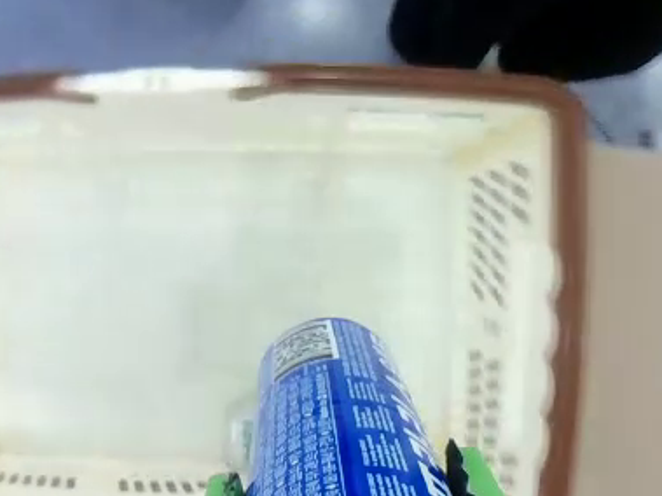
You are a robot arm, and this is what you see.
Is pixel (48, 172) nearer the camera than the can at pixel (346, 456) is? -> No.
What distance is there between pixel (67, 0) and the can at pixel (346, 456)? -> 141.5 centimeters.
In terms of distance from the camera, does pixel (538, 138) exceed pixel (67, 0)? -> No.
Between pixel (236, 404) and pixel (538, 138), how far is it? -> 29.4 centimeters.
